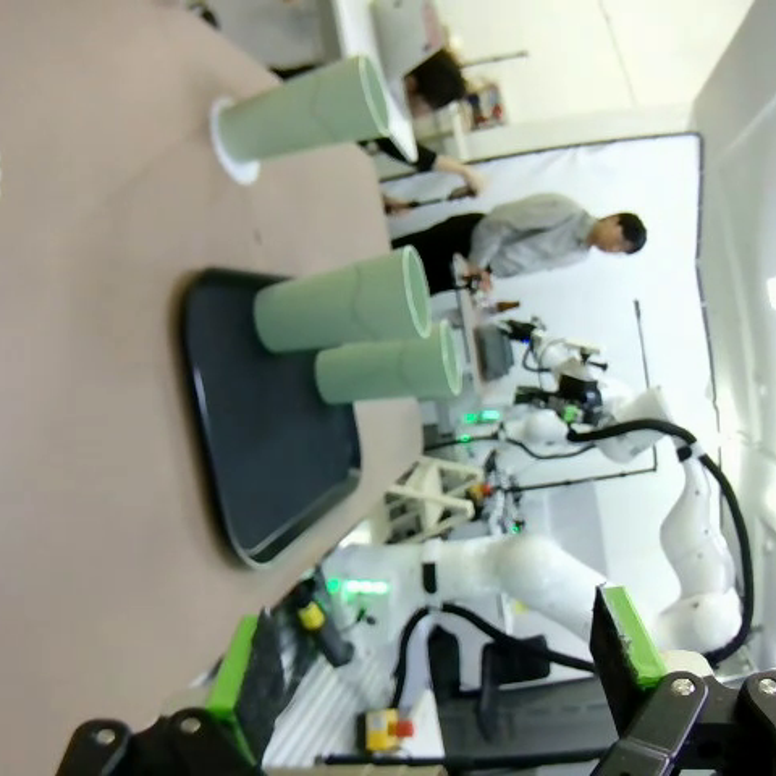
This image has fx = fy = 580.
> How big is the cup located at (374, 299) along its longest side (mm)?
It measures roughly 174 mm.
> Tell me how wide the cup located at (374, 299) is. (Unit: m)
Probably around 0.069 m.
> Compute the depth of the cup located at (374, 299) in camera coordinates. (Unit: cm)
Close to 52.1 cm.
